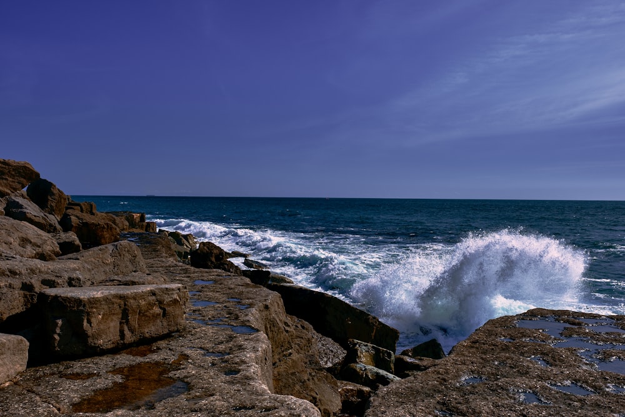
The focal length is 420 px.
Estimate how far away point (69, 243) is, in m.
5.16
